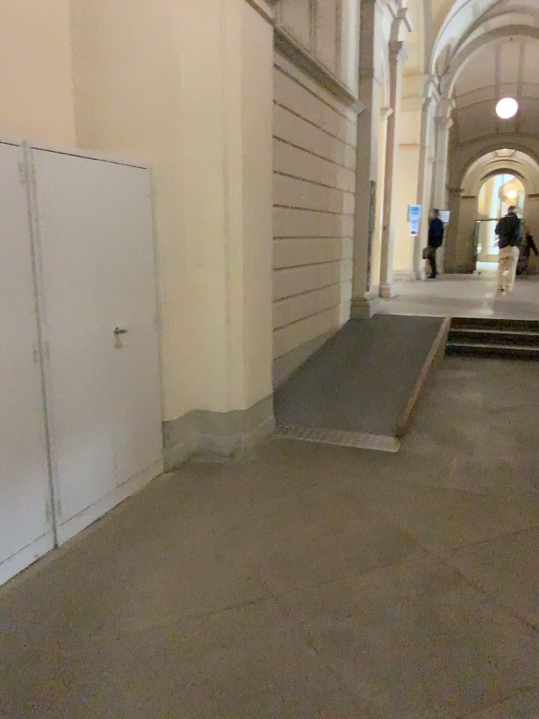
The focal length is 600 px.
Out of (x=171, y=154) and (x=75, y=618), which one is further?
(x=171, y=154)

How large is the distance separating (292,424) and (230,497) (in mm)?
1290

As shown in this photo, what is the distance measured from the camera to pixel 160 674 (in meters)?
2.08

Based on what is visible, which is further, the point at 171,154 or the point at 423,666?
the point at 171,154

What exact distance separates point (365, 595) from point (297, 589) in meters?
0.29

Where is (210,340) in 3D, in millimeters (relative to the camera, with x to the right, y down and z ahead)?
(-397, -116, 3955)

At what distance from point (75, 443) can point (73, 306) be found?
0.69 metres

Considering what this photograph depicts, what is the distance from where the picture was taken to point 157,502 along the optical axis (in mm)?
3400

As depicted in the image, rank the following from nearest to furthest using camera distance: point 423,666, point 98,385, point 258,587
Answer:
point 423,666
point 258,587
point 98,385

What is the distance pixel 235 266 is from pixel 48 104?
1.42 meters

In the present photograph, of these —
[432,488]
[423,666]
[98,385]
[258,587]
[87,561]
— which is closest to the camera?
[423,666]

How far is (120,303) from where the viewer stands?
10.8ft

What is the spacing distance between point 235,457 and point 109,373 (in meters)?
1.18

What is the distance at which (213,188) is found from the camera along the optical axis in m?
3.78

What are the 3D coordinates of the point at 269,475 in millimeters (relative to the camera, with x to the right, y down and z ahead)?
(-7, 748, 3814)

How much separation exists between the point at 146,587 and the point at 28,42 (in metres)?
2.85

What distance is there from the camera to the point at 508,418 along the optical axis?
4859 millimetres

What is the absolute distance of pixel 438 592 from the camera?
8.37 ft

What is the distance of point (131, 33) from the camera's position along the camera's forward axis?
3383mm

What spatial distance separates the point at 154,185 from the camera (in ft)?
11.6

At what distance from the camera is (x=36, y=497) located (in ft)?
9.04

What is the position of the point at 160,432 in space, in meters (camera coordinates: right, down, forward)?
(-0.71, 0.48, 3.82)

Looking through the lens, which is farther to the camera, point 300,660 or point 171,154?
point 171,154
